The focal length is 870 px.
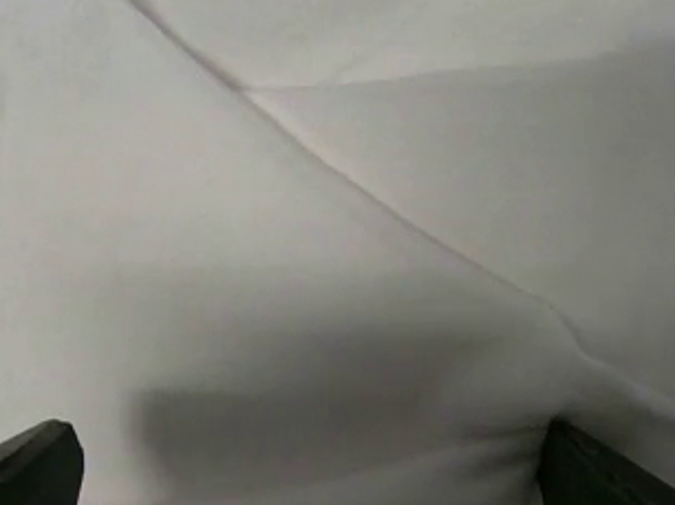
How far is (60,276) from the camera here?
0.17 m

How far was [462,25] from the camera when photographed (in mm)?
141

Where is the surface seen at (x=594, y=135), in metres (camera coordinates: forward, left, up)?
(0.137, -0.040, 0.018)

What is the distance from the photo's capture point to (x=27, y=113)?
0.17m

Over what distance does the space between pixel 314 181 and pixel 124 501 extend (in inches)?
3.07

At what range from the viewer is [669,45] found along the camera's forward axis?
13.2cm

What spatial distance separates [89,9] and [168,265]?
47 millimetres

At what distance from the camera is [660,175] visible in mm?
135

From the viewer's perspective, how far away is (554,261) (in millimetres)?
141

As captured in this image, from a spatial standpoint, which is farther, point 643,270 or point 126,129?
point 126,129

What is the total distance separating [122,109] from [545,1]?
0.249 feet

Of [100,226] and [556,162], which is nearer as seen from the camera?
[556,162]

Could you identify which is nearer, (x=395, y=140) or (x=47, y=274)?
(x=395, y=140)

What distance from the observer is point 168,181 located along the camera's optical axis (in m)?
0.16

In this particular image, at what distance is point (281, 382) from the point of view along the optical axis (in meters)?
0.15

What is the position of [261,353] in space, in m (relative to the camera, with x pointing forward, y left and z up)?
(0.153, 0.014, -0.018)

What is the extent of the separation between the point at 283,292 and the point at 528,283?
4.1 centimetres

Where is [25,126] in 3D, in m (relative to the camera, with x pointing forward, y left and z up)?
(0.167, 0.059, 0.023)

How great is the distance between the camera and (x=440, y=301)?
143mm

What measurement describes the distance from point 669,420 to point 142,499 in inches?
4.02
